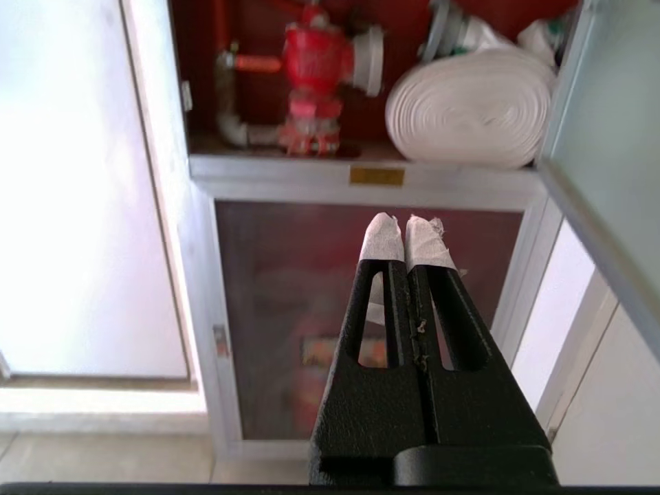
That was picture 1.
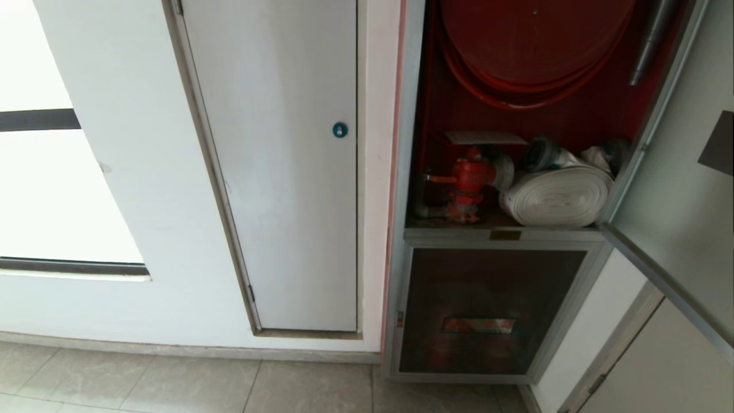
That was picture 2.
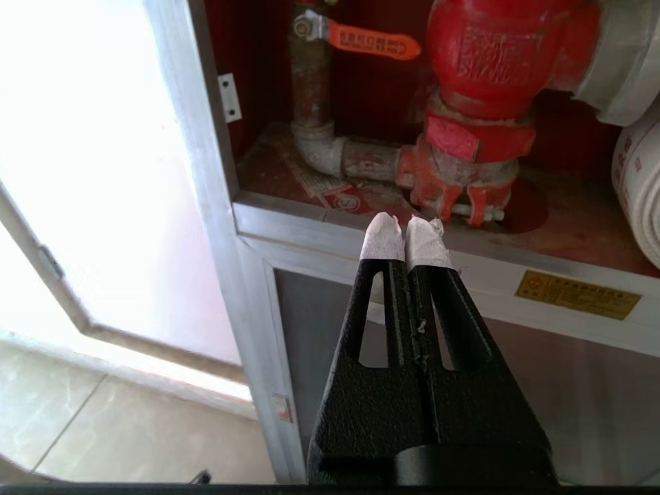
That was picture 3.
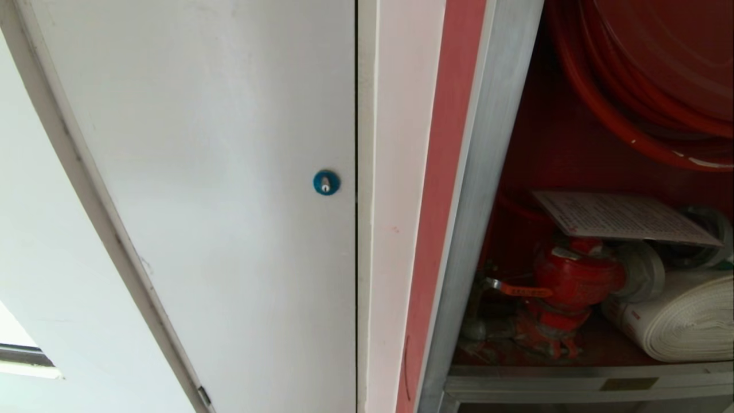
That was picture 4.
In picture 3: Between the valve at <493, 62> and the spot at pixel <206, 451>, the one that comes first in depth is the valve at <493, 62>.
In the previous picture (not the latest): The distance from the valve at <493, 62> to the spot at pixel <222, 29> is 0.204m.
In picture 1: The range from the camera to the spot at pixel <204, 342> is 0.970m.
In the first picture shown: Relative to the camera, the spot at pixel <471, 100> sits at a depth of 0.728m.
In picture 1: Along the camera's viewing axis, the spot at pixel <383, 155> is 0.789m out.
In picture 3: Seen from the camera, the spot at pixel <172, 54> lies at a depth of 0.334m.
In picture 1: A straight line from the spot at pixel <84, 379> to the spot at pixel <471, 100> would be 1.302m long.
